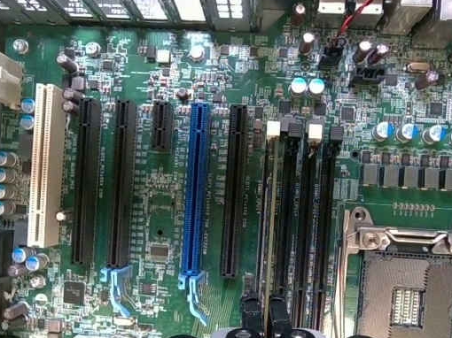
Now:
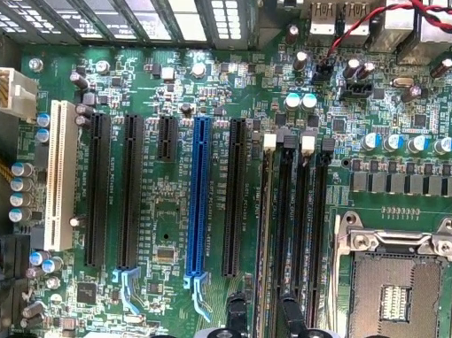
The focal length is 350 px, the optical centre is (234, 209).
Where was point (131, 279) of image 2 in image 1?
[122, 278]
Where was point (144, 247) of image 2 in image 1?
[136, 244]
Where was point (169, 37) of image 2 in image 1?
[165, 17]
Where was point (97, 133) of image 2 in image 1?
[85, 119]
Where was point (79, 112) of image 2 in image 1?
[66, 97]
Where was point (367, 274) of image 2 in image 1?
[377, 275]
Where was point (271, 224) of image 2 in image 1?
[274, 220]
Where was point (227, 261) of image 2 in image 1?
[225, 260]
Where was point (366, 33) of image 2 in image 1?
[379, 12]
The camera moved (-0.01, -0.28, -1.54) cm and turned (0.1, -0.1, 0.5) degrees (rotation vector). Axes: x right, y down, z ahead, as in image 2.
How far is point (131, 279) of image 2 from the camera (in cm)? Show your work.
In image 1: (122, 278)
Lens distortion: small
Without the rotation = (122, 278) rotated by (-0.1, 0.1, -0.5) degrees = (123, 280)
Disparity in x = 123 - 131 = -8 px, too small to triangulate
Estimated depth: about 20.3 cm
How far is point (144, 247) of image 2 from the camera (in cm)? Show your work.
In image 1: (136, 244)
Lens distortion: small
Without the rotation = (136, 244) rotated by (-0.1, 0.1, -0.5) degrees = (137, 245)
Disparity in x = 137 - 144 = -7 px, too small to triangulate
Estimated depth: about 20.9 cm
